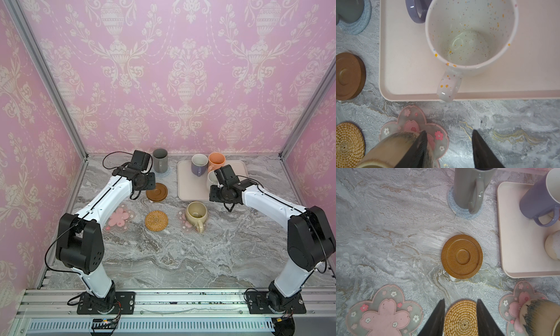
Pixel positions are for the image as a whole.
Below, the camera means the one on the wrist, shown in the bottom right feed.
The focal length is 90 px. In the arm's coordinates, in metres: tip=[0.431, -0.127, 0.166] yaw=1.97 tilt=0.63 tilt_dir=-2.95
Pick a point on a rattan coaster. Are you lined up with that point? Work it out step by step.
Rattan coaster: at (460, 319)
Going straight down, the gripper lands at: (450, 280)
Offset right in the image ≈ 0.024 m
Offset up in the image ≈ -0.086 m
Image right, in the arm's axes = (cos(yaw), sin(yaw)) = (cos(1.97), sin(1.97)) = (-0.389, 0.921)
Image up, in the arm's axes = (-sin(yaw), cos(yaw)) = (-0.921, -0.389)
Move = offset right × image right + offset up × image up = 0.024 × (-0.389, 0.921) + (-0.086) × (-0.921, -0.389) = (0.070, 0.056) m
Target = tip + move = (0.431, -0.127) + (0.070, 0.056) = (0.501, -0.071) m
Distance to move = √(0.070² + 0.056²) = 0.090 m
Lined up (within 0.02 m)? 0.090 ≥ 0.02, so no
